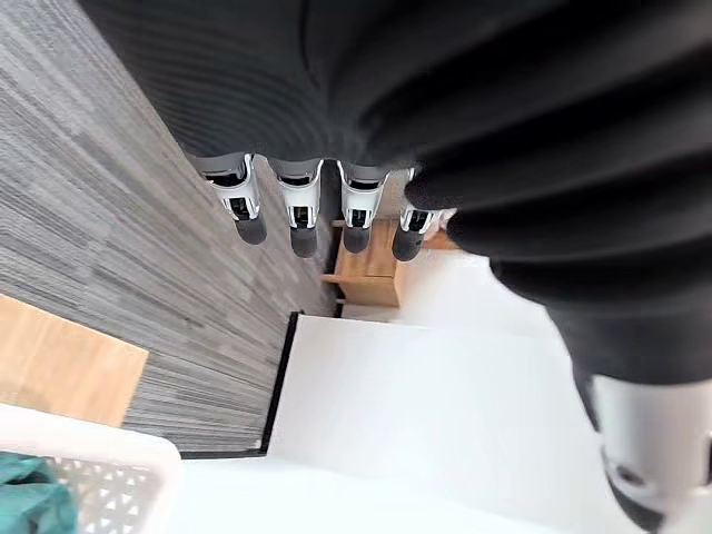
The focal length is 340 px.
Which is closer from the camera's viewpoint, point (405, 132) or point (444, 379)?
point (405, 132)

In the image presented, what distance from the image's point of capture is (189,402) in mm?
989

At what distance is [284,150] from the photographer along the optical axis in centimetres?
8.5

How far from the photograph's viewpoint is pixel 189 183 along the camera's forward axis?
2.963 feet

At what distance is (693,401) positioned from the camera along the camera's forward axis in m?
0.066

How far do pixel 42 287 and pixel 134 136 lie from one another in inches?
14.24

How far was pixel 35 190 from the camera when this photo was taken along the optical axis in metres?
0.580

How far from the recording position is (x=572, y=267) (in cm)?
6.3

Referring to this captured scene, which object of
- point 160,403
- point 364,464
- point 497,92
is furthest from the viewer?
point 364,464

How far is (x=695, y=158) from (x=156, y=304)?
3.233 feet

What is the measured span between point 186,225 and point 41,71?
0.410m

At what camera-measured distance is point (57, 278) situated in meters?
0.632

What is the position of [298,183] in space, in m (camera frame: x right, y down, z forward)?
(-0.027, -0.039, 0.140)

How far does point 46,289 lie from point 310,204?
726 mm

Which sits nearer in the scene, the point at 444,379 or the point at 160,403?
the point at 160,403

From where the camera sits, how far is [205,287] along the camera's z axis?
999 millimetres

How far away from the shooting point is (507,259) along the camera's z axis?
0.072 metres

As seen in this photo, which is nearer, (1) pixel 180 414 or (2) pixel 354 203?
(2) pixel 354 203

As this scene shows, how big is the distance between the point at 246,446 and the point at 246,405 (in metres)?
0.172

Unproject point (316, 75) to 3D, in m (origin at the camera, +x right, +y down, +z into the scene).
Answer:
(-0.009, -0.036, 0.060)

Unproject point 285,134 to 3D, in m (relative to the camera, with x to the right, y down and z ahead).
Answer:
(-0.018, -0.033, 0.078)

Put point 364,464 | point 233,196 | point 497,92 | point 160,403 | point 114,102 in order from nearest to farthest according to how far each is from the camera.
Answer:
point 497,92 → point 233,196 → point 114,102 → point 160,403 → point 364,464

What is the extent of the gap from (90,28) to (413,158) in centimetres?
89.0
